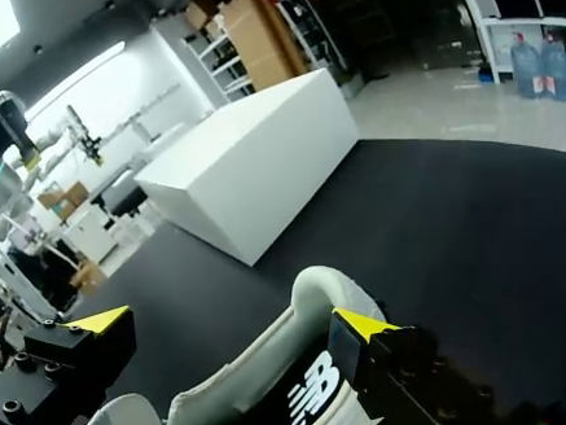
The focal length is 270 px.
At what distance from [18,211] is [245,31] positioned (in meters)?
3.117

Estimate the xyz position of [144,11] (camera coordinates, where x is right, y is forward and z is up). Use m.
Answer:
(-2.302, 3.516, 3.725)

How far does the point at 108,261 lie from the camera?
3.060 m

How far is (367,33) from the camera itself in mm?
3400

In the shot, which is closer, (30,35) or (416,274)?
(416,274)

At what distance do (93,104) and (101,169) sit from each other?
1.152m

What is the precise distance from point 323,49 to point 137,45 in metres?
3.205

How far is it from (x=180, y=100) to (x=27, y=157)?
4.706m

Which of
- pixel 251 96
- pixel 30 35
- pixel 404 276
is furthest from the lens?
pixel 30 35

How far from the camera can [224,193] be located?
1.033 feet

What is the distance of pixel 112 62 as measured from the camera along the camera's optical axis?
347.8 cm

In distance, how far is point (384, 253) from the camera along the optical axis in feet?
0.900

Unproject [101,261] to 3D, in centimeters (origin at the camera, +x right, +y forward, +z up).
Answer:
(-243.5, 310.0, -67.0)

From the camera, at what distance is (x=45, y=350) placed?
51mm

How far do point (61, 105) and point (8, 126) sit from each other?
4.590 m

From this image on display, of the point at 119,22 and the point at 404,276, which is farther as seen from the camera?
the point at 119,22

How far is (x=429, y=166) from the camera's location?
0.333m

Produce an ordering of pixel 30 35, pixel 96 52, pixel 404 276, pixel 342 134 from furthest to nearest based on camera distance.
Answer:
pixel 96 52 > pixel 30 35 > pixel 342 134 > pixel 404 276

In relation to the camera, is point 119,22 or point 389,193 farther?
point 119,22

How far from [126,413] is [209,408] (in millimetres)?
63

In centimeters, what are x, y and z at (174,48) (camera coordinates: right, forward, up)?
(-181.9, 401.4, 298.0)

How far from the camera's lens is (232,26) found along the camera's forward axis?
2946mm

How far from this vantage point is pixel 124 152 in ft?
12.222
